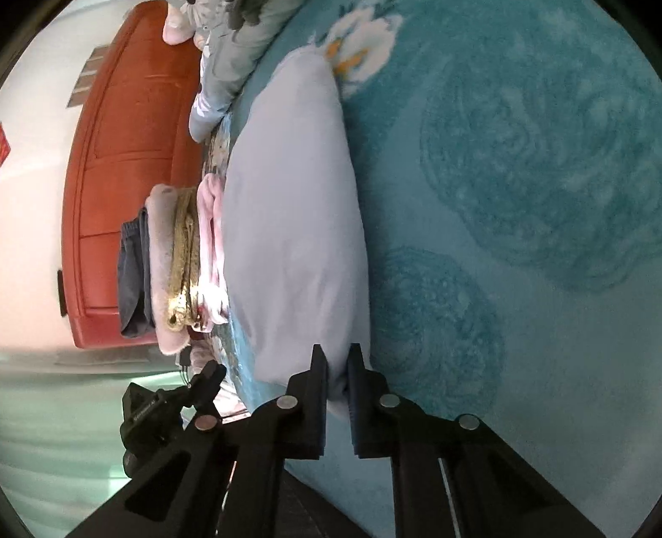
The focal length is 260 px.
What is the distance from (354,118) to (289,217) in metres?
0.08

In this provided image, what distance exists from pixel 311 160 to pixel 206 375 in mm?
238

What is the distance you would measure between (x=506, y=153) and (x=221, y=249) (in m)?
0.45

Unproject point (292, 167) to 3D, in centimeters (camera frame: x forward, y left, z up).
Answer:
(14.9, 2.3, 6.2)

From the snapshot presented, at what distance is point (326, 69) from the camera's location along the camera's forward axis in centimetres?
14.1

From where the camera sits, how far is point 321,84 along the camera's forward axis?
138 mm

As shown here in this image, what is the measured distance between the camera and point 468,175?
9.4 cm

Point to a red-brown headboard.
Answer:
[123, 142]

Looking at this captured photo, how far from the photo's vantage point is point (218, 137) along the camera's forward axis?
1.719ft

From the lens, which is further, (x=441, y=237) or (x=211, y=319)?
(x=211, y=319)

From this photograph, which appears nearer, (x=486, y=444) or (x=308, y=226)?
(x=486, y=444)

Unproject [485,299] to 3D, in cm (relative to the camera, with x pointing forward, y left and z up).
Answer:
(9.2, -6.3, -1.2)

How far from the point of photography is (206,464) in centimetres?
4.8

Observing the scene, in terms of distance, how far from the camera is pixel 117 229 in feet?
2.23

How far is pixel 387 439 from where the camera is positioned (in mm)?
63

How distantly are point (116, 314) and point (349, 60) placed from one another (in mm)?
1017

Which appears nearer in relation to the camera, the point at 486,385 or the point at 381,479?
the point at 486,385

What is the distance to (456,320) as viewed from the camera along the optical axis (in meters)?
0.10
